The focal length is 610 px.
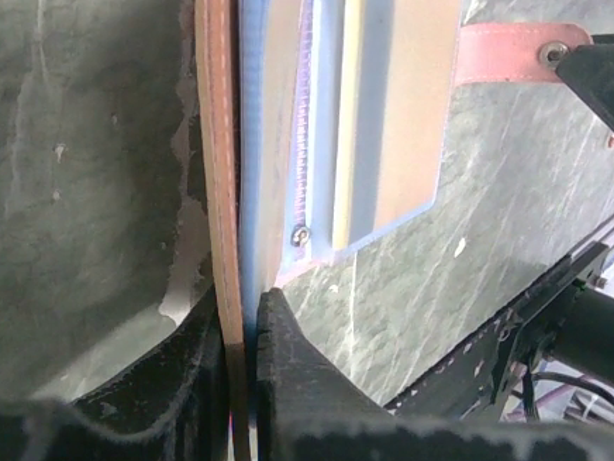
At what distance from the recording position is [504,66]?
0.226 metres

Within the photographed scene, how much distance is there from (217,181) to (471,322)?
0.898 ft

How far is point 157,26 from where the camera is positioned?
124 millimetres

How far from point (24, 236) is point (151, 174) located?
1.24 inches

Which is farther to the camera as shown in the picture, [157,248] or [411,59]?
[411,59]

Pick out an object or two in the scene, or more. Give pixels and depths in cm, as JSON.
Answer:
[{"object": "card holder", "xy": [216, 95], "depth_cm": 11.4}]

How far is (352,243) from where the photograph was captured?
0.680 ft

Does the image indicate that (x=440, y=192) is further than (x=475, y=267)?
No

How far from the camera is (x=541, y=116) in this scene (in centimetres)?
32.2

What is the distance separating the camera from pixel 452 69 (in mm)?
217

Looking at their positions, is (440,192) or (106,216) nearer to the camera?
(106,216)

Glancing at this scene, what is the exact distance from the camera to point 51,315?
0.427 feet

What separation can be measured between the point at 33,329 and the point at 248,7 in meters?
0.081

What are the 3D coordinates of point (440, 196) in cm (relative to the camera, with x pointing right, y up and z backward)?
(5.6, 1.4, -26.2)

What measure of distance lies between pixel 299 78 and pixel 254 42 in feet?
0.119

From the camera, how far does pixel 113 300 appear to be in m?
0.142

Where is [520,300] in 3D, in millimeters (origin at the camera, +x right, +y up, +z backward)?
(144, -48, -422)

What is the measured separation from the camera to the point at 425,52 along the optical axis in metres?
0.197
